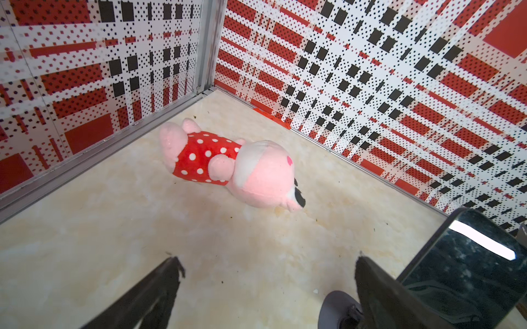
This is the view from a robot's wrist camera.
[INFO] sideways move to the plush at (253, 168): Left 14 mm.
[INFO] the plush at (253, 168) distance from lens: 229 mm.
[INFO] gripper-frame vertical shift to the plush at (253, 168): Down 21 mm.
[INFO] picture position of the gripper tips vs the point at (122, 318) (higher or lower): Higher.
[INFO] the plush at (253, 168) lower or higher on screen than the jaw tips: Higher.
